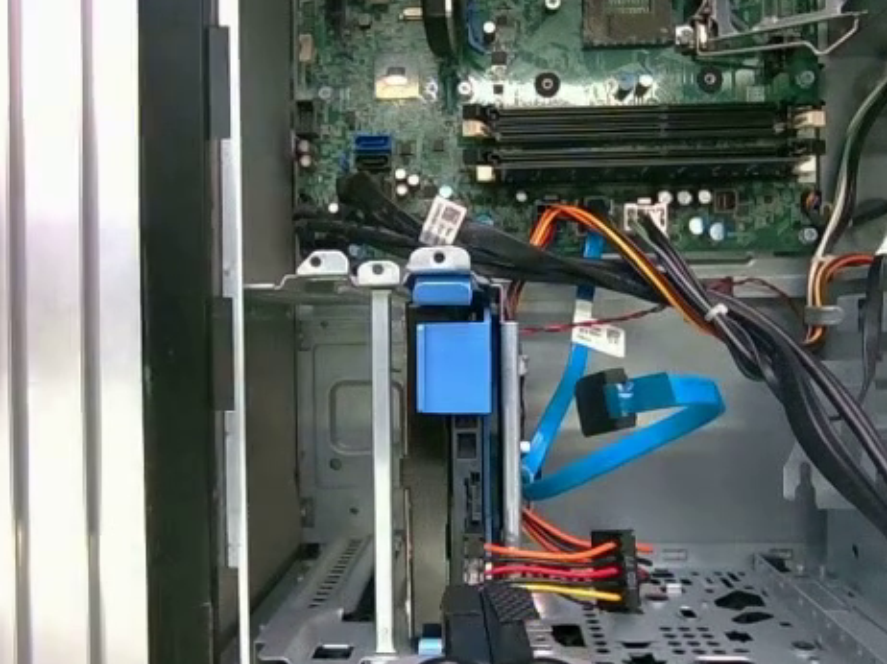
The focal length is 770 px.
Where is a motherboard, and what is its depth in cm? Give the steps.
Position in the image: (500, 14)
Edges: (296, 59), (816, 59)
Apparent span = 816 - 296 = 520 px
Real span ≈ 24.1 cm
Distance = focal length * real span / apparent span = 770 * 24.1 / 520 = 35.7 cm
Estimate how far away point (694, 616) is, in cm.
30.7
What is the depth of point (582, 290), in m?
0.313
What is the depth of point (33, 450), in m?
0.395
